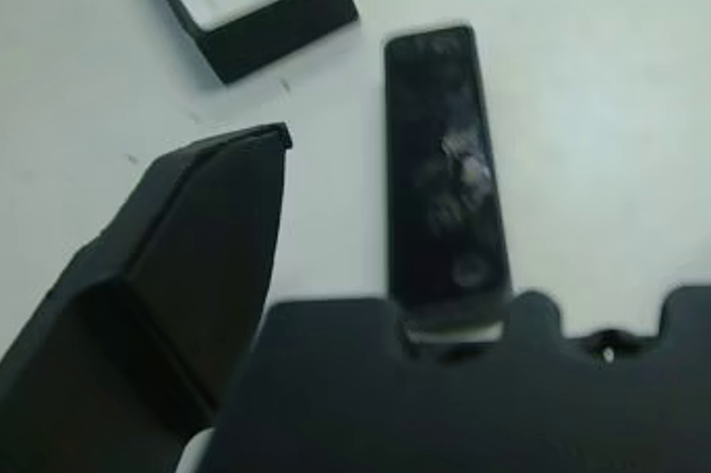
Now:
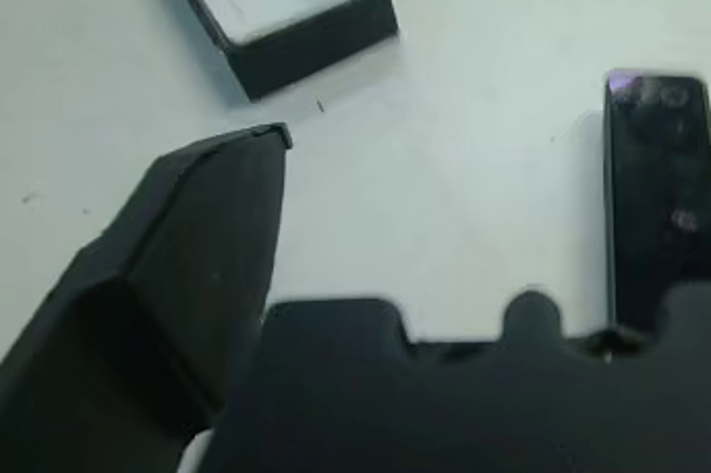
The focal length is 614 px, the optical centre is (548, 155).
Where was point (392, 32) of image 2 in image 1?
[353, 16]
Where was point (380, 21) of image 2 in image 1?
[339, 7]
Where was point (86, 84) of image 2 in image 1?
[81, 81]
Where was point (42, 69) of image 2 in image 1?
[44, 71]
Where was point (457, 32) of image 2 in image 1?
[415, 14]
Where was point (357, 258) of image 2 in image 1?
[312, 215]
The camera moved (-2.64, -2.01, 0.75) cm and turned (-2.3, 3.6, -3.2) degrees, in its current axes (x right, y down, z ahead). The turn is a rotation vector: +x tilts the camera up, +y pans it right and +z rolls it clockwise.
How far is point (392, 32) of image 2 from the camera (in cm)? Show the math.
Same point in image 1: (353, 16)
Lens distortion: small
Without the rotation = (353, 16) rotated by (2.3, -3.6, 3.2) degrees = (316, -26)
Parallax in x = 316 − 392 = -76 px
Pixels from centre = 316 − 548 = -232 px
Depth = (focal length × move right − pixels from centre × move ahead) ÷ parallax = (614 × (-2.64) − (-232) × 0.75) ÷ (-76) = (-1620.96 − (-174)) ÷ (-76) = -1446.96 ÷ (-76) = 19.0 cm
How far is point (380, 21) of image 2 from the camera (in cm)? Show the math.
Same point in image 1: (339, 7)
Lens distortion: small
Without the rotation = (339, 7) rotated by (2.3, -3.6, 3.2) degrees = (302, -36)
Parallax in x = 302 − 380 = -78 px
Pixels from centre = 302 − 548 = -246 px
Depth = (focal length × move right − pixels from centre × move ahead) ÷ parallax = (614 × (-2.64) − (-246) × 0.75) ÷ (-78) = (-1620.96 − (-184.5)) ÷ (-78) = -1436.46 ÷ (-78) = 18.4 cm
